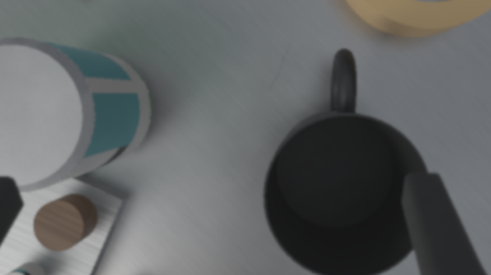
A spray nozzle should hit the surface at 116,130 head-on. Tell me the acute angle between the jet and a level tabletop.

approximately 0 degrees

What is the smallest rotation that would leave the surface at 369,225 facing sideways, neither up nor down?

approximately 2 degrees

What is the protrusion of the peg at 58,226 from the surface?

approximately 24 millimetres

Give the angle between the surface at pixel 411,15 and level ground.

approximately 0 degrees

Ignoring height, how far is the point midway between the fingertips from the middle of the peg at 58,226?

approximately 139 millimetres

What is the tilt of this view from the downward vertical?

approximately 7 degrees

